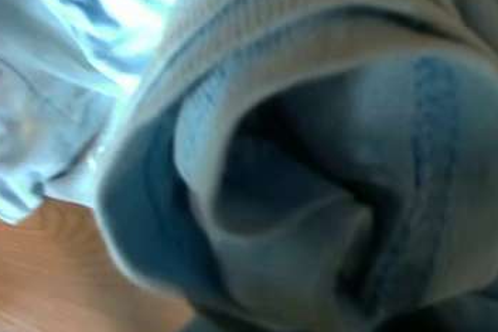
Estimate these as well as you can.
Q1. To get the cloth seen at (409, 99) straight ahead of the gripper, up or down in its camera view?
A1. up

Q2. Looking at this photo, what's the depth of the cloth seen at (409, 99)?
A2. ~0.08 m

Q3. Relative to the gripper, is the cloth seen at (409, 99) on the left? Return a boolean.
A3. false

